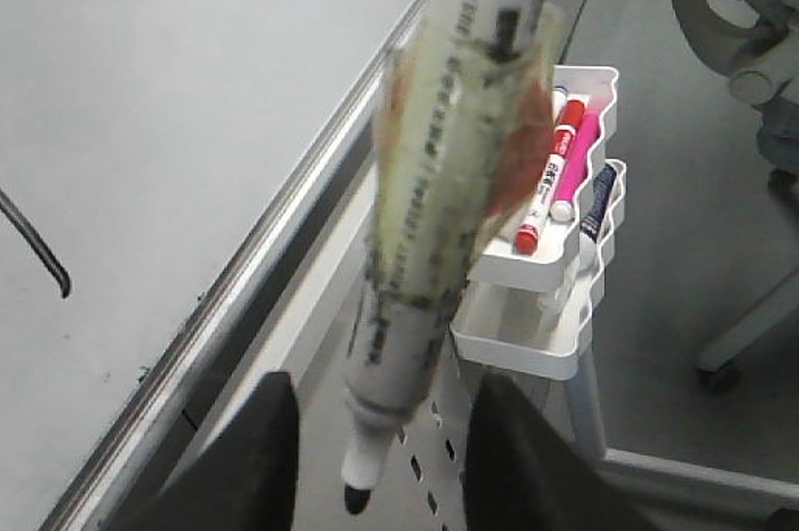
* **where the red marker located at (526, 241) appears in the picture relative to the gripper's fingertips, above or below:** Above
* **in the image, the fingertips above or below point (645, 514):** Above
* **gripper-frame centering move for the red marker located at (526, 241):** Right by 0.09 meters, down by 0.10 meters
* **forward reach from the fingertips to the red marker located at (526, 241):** 0.31 meters
